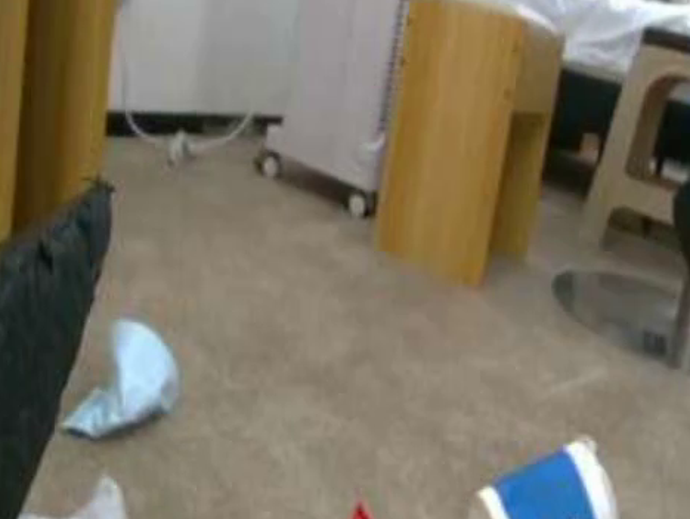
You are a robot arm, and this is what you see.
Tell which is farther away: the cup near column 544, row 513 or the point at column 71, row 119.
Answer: the point at column 71, row 119
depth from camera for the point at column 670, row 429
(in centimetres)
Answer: around 103.1 cm
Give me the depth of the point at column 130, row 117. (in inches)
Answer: around 71.7 in
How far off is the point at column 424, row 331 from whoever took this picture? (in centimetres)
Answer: around 114.3 cm
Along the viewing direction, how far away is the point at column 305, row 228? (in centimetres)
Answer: around 149.2 cm
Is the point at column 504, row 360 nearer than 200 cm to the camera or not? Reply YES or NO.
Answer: YES
